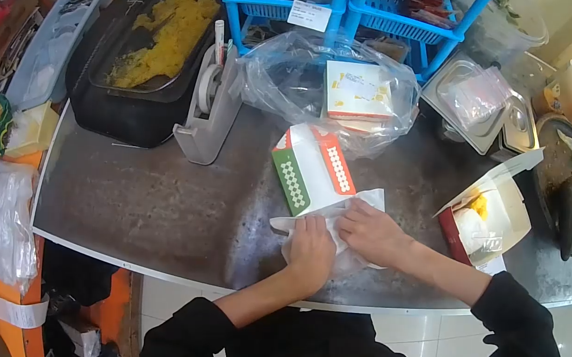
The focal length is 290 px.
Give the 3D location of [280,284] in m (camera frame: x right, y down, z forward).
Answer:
(-0.009, 0.130, 0.337)

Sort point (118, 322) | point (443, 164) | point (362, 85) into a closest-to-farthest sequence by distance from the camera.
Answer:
1. point (362, 85)
2. point (443, 164)
3. point (118, 322)

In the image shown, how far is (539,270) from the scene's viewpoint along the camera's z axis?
0.45 metres

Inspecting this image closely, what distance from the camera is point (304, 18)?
15.35 inches

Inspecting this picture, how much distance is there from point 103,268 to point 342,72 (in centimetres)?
132.4

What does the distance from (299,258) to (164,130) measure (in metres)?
0.36

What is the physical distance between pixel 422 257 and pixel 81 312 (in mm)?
1651

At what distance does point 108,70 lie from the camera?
1.890 feet

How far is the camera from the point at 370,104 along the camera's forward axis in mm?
432

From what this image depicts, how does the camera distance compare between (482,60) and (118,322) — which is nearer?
(482,60)

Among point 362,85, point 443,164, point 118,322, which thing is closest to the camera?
point 362,85

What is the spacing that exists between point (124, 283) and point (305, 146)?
1155 mm

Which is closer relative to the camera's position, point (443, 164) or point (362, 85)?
point (362, 85)

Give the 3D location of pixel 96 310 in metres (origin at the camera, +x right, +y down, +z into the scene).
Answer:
(-0.992, 0.644, 1.103)

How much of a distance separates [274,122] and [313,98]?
8.9 cm

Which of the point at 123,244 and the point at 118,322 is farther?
the point at 118,322

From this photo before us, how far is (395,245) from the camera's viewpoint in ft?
1.15

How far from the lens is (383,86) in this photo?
0.45 metres

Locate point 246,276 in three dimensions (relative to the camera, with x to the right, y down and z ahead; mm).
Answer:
(-69, 164, 459)

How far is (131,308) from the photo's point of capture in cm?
108.2

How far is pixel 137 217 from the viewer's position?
486 millimetres

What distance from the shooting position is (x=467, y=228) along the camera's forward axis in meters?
0.42

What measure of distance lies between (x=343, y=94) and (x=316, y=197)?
17.0 cm
